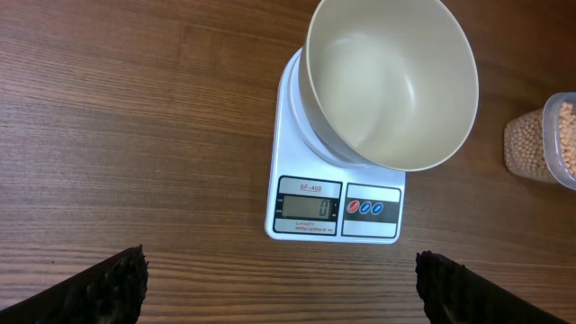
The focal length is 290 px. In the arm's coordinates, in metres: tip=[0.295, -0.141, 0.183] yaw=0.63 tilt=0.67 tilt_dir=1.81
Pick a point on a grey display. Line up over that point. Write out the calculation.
Grey display: at (304, 207)
Where the gripper would land: (227, 227)
Error right in the image ≈ 0.071 m
Error up in the image ≈ 0.020 m
Image right, in the arm's axes = (cos(yaw), sin(yaw)) = (cos(0.63), sin(0.63)) = (0.808, 0.589)
Image up, in the arm's axes = (-sin(yaw), cos(yaw)) = (-0.589, 0.808)
Move = error right × image right + error up × image up = 0.071 × (0.808, 0.589) + 0.020 × (-0.589, 0.808) = (0.046, 0.058) m
New position = tip + move = (0.295, -0.141) + (0.046, 0.058) = (0.341, -0.083) m
Length of the move = √(0.046² + 0.058²) = 0.074 m
Lined up to begin with (within 0.02 m)? 0.074 ≥ 0.02, so no
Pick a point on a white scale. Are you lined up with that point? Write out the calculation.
White scale: at (335, 196)
Where the gripper would land: (227, 227)
Error right in the image ≈ 0.104 m
Error up in the image ≈ 0.031 m
Image right, in the arm's axes = (cos(yaw), sin(yaw)) = (cos(0.63), sin(0.63)) = (0.808, 0.589)
Image up, in the arm's axes = (-sin(yaw), cos(yaw)) = (-0.589, 0.808)
Move = error right × image right + error up × image up = 0.104 × (0.808, 0.589) + 0.031 × (-0.589, 0.808) = (0.066, 0.086) m
New position = tip + move = (0.295, -0.141) + (0.066, 0.086) = (0.361, -0.055) m
Length of the move = √(0.066² + 0.086²) = 0.108 m
Lined up (within 0.02 m)? 0.108 ≥ 0.02, so no
